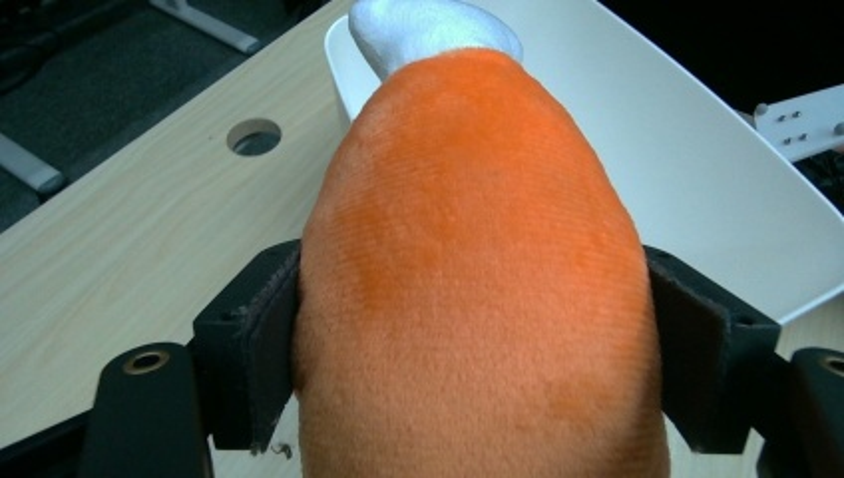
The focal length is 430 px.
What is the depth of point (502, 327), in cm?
6.4
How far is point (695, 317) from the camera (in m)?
0.07
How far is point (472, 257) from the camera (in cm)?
6.7
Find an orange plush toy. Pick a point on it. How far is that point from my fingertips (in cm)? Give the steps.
Where the fingertips would meet: at (458, 267), depth ≈ 11.4 cm
Orange plush toy: at (476, 339), depth ≈ 6.3 cm
Forward = object depth − fingertip depth = 6.3 − 11.4 = -5.1 cm
Right of the fingertips ≈ -0.2 cm
Down from the fingertips ≈ 0.7 cm
Total distance = √(forward² + right² + down²) = √((-5.1)² + (-0.2)² + 0.7²) = 5.2 cm
